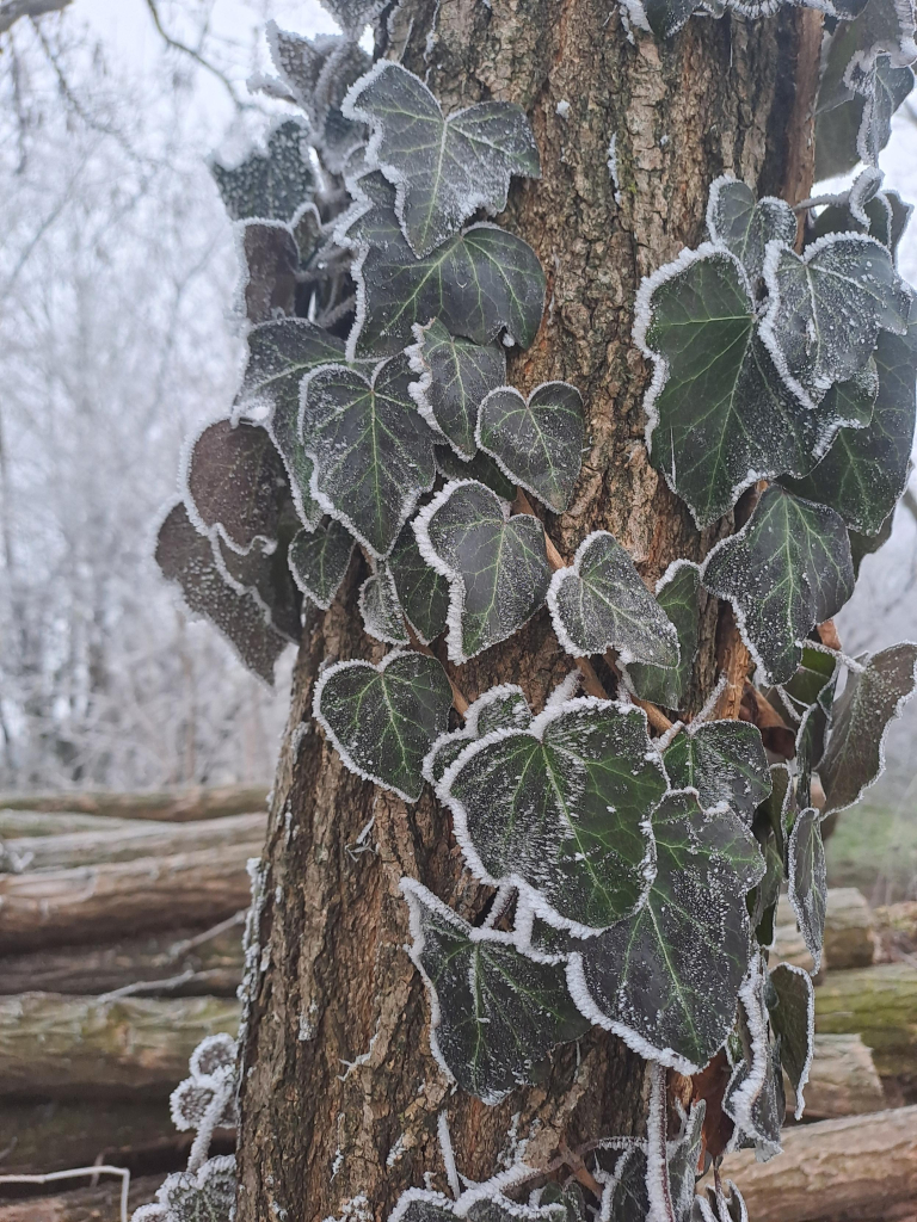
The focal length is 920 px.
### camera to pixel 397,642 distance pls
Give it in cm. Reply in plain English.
The estimated depth of pixel 397,642 from the camera is 27.4 centimetres.

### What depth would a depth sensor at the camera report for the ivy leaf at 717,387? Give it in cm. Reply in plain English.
The ivy leaf at 717,387 lies at roughly 26.5 centimetres from the camera.

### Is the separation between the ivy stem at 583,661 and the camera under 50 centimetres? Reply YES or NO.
YES

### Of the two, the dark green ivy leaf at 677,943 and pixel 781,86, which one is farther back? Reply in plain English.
In this photo, of the dark green ivy leaf at 677,943 and pixel 781,86, the more distant one is pixel 781,86.

